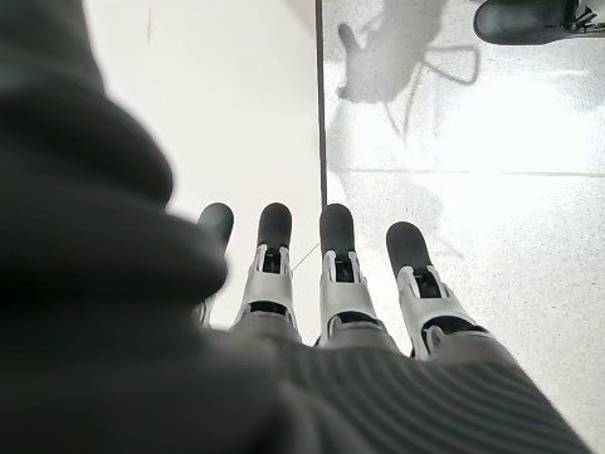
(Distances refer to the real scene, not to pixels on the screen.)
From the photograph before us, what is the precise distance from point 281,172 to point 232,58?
16.5 cm

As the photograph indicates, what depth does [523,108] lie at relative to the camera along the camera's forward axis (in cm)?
57.1

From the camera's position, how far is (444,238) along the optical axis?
652 mm

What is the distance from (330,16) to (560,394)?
0.726 m

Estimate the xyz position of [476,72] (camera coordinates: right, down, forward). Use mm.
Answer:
(259, -233, 576)

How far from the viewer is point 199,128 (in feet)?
1.048

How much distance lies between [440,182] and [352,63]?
9.71 inches

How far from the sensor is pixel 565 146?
567 mm

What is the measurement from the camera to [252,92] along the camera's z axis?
1.318 feet

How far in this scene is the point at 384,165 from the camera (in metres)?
0.652

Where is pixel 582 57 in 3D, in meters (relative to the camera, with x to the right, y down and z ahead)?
(0.382, -0.233, 0.532)

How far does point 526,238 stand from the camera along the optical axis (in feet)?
2.011

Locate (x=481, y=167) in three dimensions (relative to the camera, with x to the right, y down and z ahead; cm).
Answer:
(27.7, -9.3, 60.7)

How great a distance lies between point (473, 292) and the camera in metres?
0.658

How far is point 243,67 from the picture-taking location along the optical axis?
379 mm

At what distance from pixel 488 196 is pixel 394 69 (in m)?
0.251

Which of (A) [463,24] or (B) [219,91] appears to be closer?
(B) [219,91]

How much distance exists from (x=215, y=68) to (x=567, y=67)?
0.499 meters

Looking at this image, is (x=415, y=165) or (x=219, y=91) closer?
(x=219, y=91)

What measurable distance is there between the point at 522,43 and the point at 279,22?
344mm
